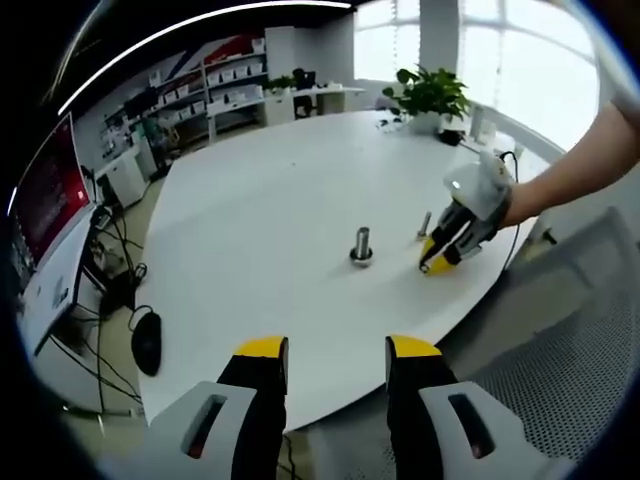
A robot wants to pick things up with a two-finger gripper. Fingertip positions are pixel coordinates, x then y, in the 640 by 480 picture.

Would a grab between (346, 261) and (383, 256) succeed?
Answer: No

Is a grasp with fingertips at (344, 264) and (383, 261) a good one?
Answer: No

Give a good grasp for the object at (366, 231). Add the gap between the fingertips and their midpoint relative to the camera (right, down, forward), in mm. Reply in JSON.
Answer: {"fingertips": [[343, 246], [380, 245]], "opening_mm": 57, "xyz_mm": [43, 3, 319]}

